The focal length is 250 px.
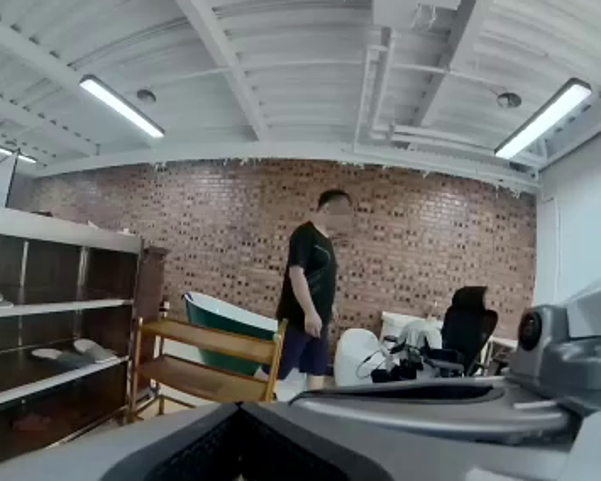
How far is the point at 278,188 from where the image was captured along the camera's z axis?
10.309ft

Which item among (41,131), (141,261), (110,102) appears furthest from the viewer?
(41,131)

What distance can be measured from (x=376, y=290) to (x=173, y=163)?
3195 mm

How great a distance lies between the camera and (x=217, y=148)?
3.328 m

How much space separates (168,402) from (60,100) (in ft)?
12.761

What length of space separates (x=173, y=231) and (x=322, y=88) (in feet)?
8.201

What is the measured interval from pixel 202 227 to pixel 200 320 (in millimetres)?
1380

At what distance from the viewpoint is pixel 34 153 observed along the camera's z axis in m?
3.258

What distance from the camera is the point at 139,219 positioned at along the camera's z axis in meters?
3.289

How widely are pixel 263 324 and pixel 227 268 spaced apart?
85.8 centimetres

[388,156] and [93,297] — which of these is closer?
[93,297]

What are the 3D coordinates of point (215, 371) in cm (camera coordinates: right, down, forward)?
(-43.0, 70.1, 118.5)

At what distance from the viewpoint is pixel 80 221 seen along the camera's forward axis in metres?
3.458

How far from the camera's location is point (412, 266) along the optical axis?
2846 mm

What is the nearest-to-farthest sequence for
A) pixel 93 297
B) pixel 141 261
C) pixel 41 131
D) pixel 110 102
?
pixel 93 297
pixel 141 261
pixel 110 102
pixel 41 131

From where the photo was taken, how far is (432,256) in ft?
9.335

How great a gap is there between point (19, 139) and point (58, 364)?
16.961ft

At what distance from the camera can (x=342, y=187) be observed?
3070 mm

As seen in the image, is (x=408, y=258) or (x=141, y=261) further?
(x=408, y=258)

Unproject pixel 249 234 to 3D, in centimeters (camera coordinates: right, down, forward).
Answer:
(-60.9, -8.0, 307.5)

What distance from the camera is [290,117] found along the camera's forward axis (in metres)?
3.094

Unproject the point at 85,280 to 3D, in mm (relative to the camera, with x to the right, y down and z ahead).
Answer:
(-1182, 188, 1080)
